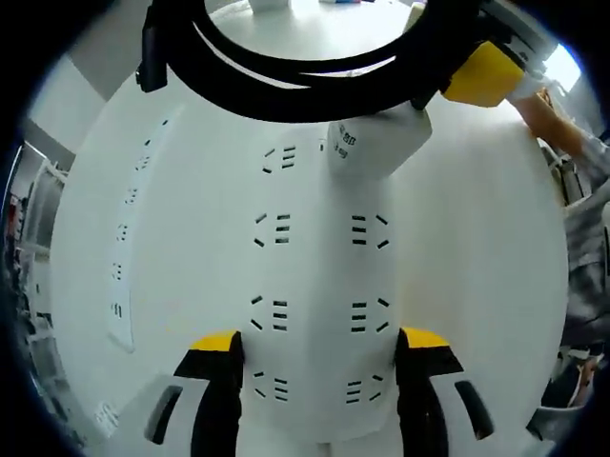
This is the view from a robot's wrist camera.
Please report the distance between the lens and the strip at <318, 287>.
a: 42.7 centimeters
b: 20.0 centimeters
c: 9.4 centimeters
d: 90.8 centimeters
c
Where along the depth axis is the spot at pixel <291, 226>, counting from the camera?
a: 41.7 centimeters
b: 20.9 centimeters
c: 10.5 centimeters
d: 83.1 centimeters
c
checking depth order, the spot at pixel <460, 244> or the spot at pixel <320, 221> nearer the camera?
a: the spot at pixel <320, 221>
b: the spot at pixel <460, 244>
a
distance camera the spot at pixel <308, 176>
a: 20.6 centimeters
b: 11.1 centimeters
b
